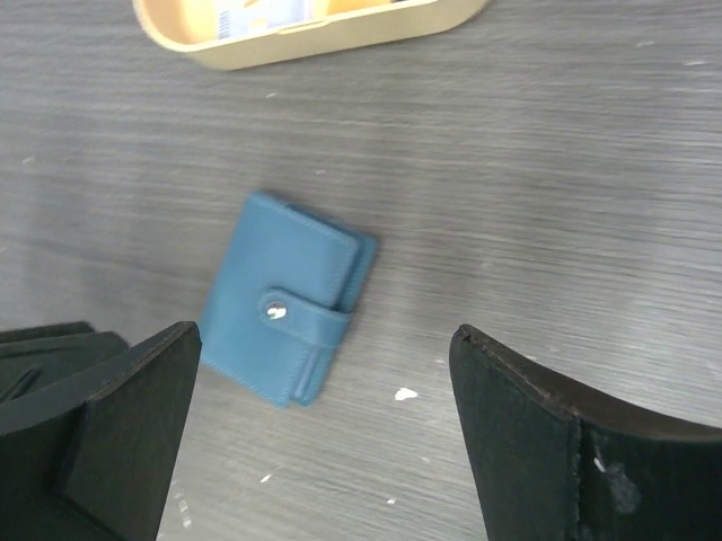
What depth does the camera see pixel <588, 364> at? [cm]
24.1 cm
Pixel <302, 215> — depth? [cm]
25.9 cm
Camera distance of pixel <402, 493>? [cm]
27.2 cm
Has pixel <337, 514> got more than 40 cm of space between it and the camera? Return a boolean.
false
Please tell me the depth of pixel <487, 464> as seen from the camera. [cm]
11.7 cm
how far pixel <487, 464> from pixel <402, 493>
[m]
0.174 m
